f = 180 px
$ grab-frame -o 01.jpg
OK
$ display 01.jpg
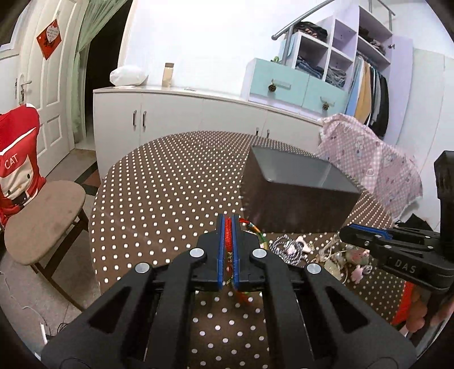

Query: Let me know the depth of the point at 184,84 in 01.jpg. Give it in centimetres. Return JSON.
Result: {"value_cm": 125.0}
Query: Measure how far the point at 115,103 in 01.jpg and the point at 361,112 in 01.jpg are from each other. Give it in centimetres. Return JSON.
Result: {"value_cm": 166.4}
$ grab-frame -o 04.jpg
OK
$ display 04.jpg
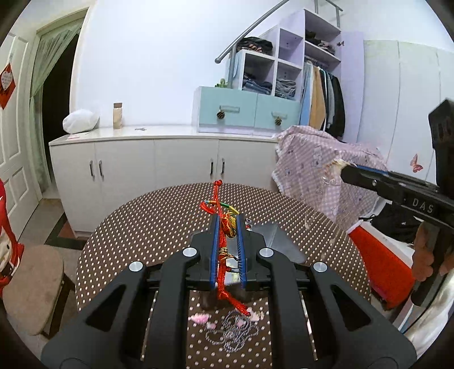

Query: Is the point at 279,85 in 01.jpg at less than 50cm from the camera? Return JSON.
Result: {"value": false}
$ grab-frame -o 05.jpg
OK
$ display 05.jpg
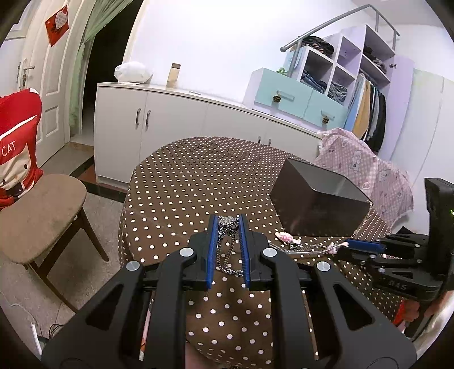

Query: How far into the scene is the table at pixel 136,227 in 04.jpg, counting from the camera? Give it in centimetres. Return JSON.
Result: {"value_cm": 30.9}
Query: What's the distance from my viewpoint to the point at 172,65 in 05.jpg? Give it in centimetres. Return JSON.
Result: {"value_cm": 105.8}
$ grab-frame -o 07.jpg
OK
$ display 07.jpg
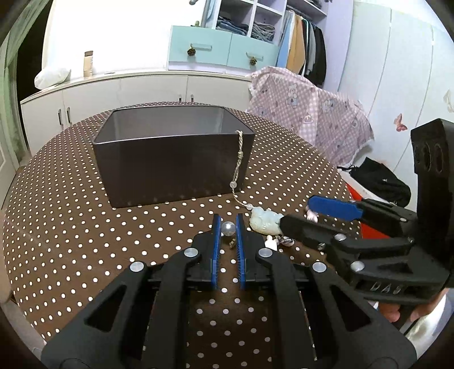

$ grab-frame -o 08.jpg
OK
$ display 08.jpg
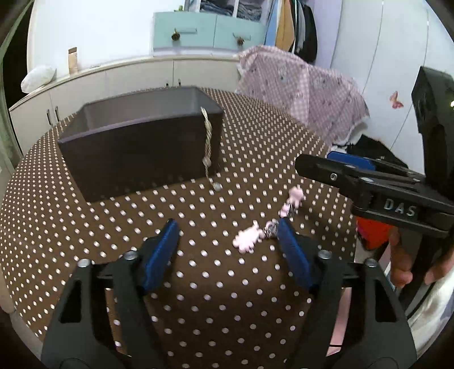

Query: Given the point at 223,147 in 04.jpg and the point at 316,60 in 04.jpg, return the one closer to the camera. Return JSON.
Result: {"value": "point at 223,147 in 04.jpg"}
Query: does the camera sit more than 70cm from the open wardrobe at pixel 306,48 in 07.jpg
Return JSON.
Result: {"value": true}
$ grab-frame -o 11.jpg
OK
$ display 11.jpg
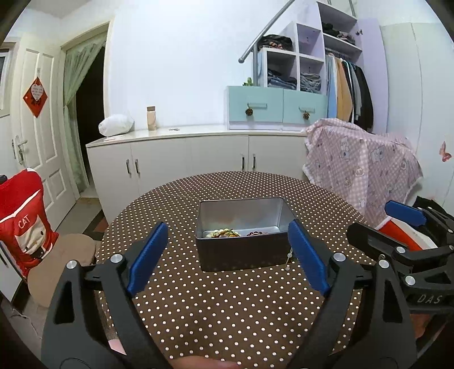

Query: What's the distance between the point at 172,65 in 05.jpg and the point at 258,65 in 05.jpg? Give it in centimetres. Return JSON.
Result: {"value_cm": 67.1}
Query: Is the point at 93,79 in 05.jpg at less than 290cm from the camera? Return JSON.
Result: {"value": true}
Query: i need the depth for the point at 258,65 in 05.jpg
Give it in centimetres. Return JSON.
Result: {"value_cm": 120.4}
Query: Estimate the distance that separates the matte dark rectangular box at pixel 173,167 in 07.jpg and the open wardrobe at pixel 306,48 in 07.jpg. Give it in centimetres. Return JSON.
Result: {"value_cm": 138.0}
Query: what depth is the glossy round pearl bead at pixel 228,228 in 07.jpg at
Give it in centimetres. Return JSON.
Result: {"value_cm": 12.8}
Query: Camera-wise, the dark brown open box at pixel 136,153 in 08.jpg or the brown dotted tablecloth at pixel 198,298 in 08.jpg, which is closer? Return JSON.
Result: {"value": "brown dotted tablecloth"}
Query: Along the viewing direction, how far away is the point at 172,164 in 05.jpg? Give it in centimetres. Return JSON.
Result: {"value_cm": 27.0}
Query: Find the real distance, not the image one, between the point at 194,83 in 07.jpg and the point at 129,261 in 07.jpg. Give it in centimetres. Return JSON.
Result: {"value_cm": 96.4}
